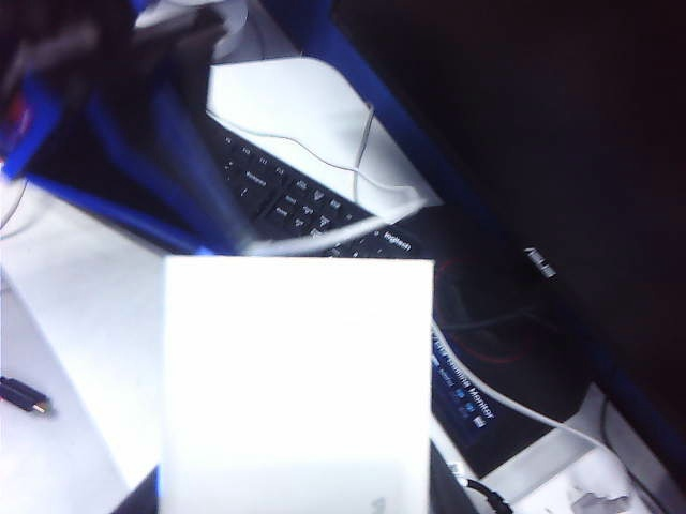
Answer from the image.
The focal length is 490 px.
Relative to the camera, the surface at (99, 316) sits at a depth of 38.9 cm.
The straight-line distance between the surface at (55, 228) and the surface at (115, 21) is 31.0 cm.
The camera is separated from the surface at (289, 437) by 8.8 cm.
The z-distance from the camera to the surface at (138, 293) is 41.2 cm.
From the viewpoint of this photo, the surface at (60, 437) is 34.8 cm away.
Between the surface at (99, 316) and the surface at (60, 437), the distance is 9.1 cm.
